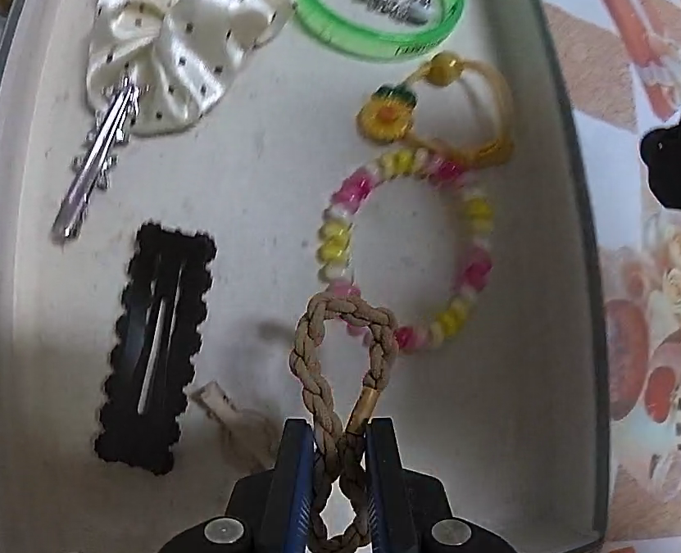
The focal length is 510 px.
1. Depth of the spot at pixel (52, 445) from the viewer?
Estimated at 14.9 centimetres.
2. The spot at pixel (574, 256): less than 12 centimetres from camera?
No.
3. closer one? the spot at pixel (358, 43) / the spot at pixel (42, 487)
Looks like the spot at pixel (42, 487).
